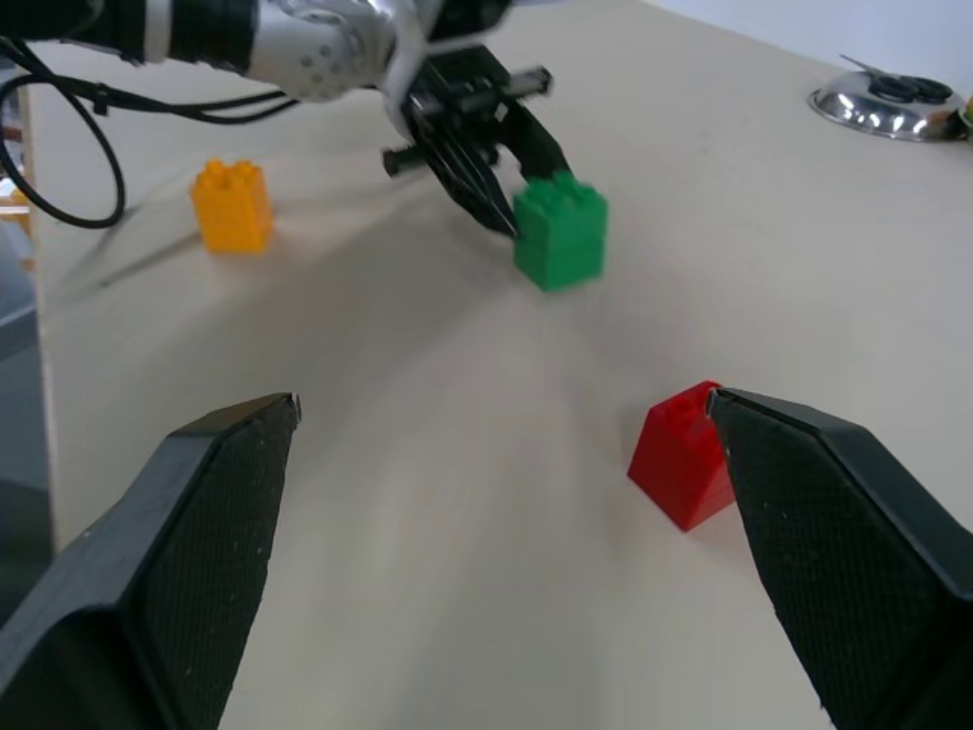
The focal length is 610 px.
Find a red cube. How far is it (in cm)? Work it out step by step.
Location: (677, 467)
Opposite edges: (669, 399), (687, 530)
Size in pixels = sqrt((687 - 669)**2 + (530 - 399)**2) = 132 px
Real size ~ 4.6 cm
Distance = focal length * real size / size in pixels = 610 * 4.6 / 132 = 21.3 cm
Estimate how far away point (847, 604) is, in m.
0.07
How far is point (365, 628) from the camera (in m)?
0.18
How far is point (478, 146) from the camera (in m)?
0.34
